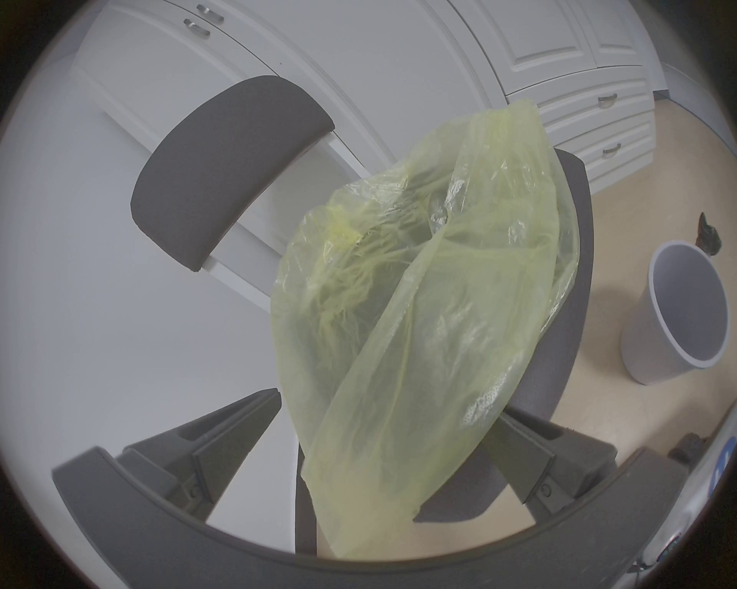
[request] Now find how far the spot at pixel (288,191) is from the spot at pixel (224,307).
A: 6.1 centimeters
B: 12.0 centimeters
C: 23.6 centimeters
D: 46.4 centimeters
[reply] D
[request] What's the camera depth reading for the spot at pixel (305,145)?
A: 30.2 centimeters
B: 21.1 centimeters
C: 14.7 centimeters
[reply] A
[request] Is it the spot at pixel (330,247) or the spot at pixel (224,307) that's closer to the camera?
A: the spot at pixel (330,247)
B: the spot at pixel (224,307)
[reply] A
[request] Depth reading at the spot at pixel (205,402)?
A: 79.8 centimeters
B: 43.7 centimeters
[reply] B
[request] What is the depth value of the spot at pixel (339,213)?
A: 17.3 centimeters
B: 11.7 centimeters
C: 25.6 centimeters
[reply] C
